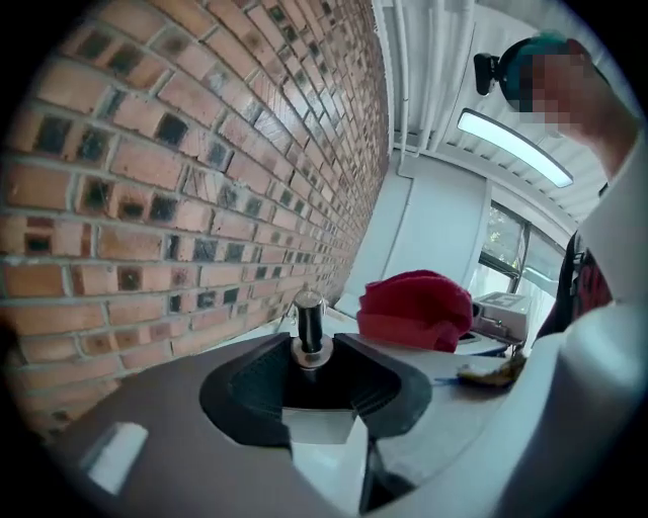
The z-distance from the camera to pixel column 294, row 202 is 47.1 centimeters.
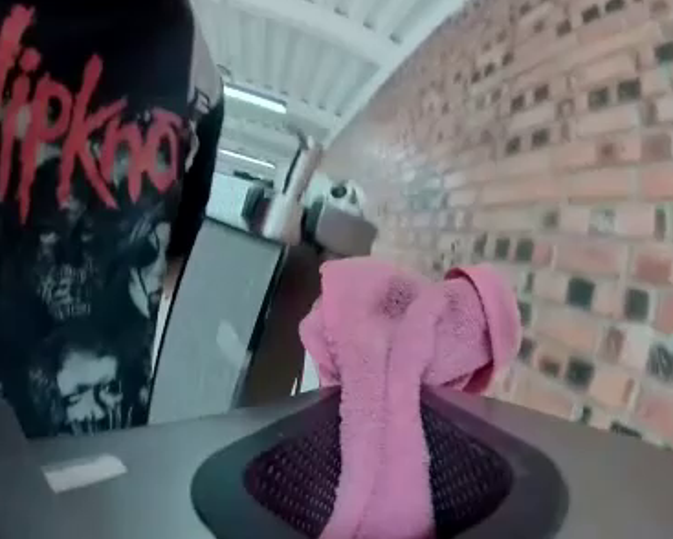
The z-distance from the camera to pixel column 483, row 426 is 6.7 centimeters.
